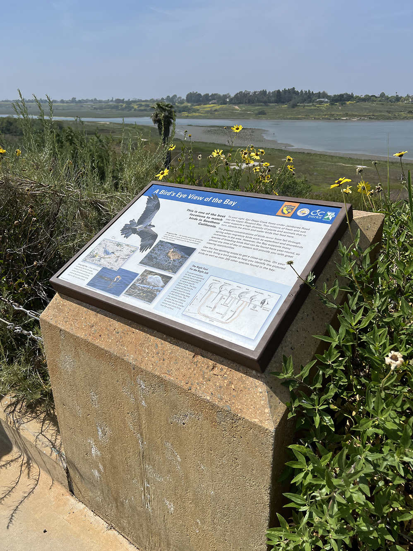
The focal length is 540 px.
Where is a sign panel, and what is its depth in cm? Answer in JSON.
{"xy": [207, 265], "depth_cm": 191.6}
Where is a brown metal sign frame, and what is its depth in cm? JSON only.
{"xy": [200, 335], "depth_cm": 173.2}
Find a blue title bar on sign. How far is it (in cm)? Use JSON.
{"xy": [245, 204], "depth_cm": 208.7}
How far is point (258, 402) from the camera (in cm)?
162.6
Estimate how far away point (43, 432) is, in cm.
270.5
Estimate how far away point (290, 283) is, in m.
1.736
